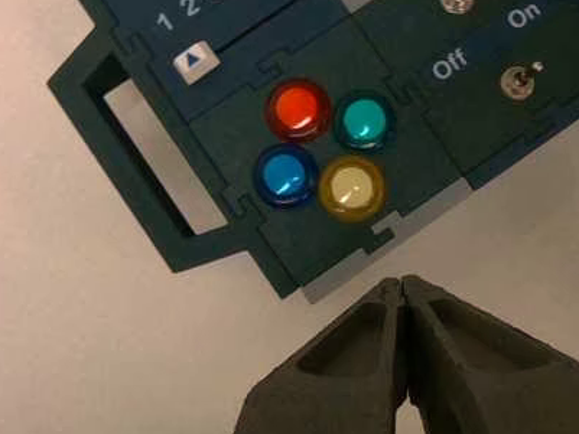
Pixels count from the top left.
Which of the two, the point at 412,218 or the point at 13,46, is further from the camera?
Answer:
That's the point at 13,46.
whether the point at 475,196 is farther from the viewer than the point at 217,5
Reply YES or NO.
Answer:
YES.
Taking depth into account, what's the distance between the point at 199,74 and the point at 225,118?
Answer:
I'd say 25 mm.
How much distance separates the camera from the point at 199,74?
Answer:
I'd say 312 mm.
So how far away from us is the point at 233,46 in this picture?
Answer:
Maybe 316 mm.
